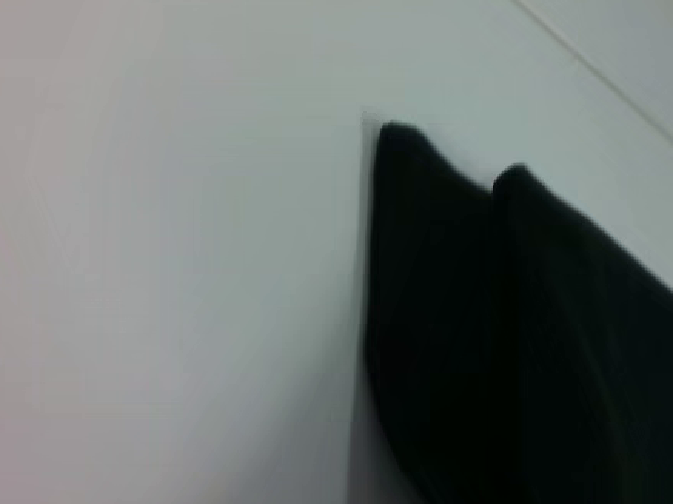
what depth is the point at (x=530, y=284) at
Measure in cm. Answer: Roughly 29.7 centimeters.
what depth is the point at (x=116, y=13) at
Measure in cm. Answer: Roughly 23.3 centimeters.
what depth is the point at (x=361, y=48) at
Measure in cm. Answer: Roughly 29.7 centimeters.
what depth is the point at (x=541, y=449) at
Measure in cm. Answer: Roughly 27.4 centimeters.
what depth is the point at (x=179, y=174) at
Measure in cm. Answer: Roughly 22.8 centimeters.
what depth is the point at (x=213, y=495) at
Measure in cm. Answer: Roughly 20.3 centimeters.
